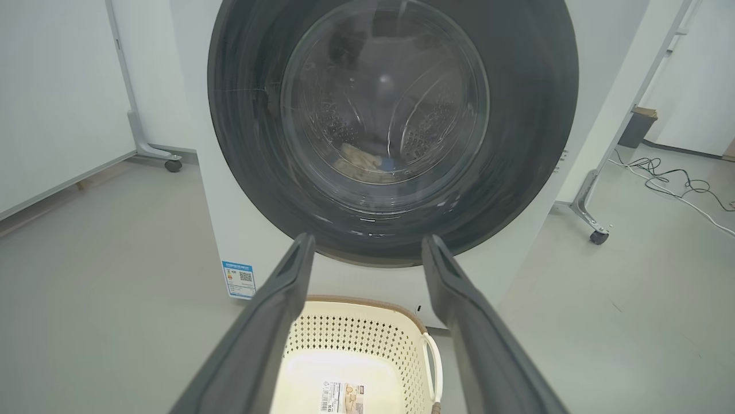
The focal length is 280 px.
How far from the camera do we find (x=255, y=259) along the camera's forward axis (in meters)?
0.564

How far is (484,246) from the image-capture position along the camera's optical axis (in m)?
0.494

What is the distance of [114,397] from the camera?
0.466 m

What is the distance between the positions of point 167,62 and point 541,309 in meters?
1.477

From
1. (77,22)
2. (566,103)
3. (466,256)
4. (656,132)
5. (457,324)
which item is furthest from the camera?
(656,132)

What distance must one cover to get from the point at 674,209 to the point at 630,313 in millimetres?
1150

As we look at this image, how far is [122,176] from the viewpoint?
1099 mm

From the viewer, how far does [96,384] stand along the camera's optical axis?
478 millimetres

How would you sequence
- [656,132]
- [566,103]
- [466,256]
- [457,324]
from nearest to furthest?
[457,324] < [566,103] < [466,256] < [656,132]

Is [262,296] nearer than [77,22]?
Yes

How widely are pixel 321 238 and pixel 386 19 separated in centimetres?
33.2

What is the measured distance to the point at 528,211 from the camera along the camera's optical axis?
451mm

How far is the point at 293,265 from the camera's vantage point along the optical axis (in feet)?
0.290

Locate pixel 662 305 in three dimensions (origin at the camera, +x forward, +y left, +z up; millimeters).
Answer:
(802, -899, -318)

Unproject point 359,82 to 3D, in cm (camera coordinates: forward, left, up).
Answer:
(42.4, 1.1, 17.9)

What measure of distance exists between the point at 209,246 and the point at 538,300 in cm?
95.5

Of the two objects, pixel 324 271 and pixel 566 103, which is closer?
pixel 566 103

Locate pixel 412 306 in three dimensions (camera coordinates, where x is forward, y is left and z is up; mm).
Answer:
(595, -96, -227)

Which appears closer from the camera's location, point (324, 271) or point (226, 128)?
point (226, 128)

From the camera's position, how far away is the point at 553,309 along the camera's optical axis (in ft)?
2.445

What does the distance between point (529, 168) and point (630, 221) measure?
1326 mm

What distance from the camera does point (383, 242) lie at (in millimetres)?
458

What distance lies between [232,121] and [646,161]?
117.60 inches
